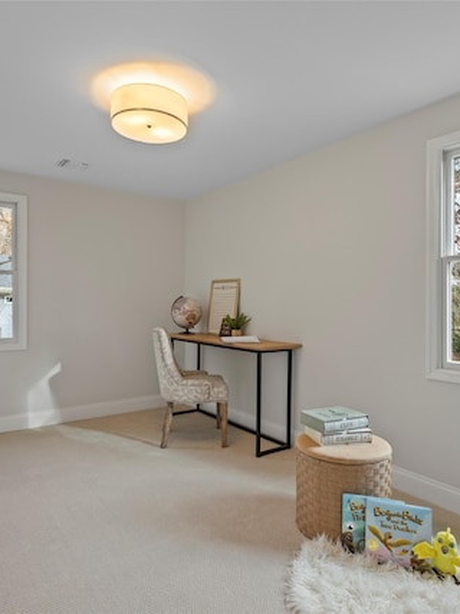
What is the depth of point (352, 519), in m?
1.918
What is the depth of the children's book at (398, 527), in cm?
183.4
